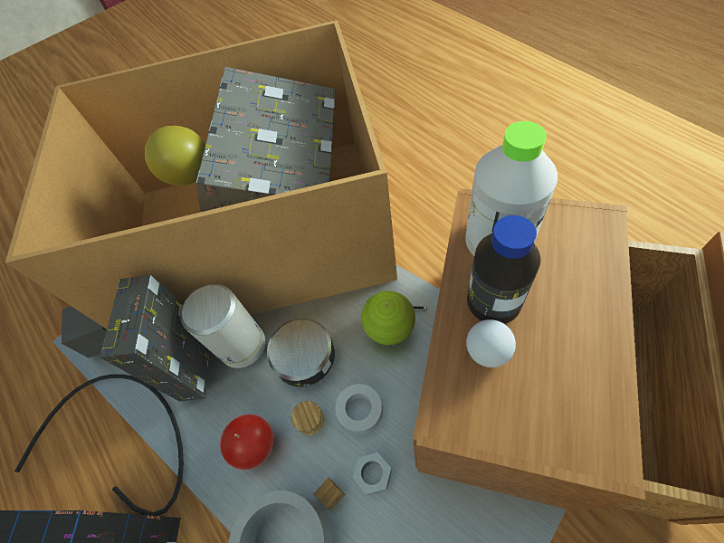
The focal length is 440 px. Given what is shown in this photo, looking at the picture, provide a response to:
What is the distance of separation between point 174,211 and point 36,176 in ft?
0.81

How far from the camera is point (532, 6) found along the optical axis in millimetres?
2146

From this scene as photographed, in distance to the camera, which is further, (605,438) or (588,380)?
(588,380)

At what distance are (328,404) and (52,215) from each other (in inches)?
16.00

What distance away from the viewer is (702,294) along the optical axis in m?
0.43

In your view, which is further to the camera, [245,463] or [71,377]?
[71,377]

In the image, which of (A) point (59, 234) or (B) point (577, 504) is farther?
(A) point (59, 234)

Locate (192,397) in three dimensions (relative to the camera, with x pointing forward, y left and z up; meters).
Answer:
(0.567, 0.221, -0.164)

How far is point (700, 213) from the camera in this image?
63.1 cm

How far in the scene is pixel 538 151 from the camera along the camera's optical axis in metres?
0.33

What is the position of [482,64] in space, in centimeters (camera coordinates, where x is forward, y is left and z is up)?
(86.3, -23.9, 40.9)

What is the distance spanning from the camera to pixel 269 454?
51.0 cm

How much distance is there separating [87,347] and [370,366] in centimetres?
39.4

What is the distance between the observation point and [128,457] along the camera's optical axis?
547 millimetres

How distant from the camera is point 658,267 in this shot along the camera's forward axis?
0.48m

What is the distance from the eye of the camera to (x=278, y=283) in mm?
578

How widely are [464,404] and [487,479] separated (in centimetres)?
10.8
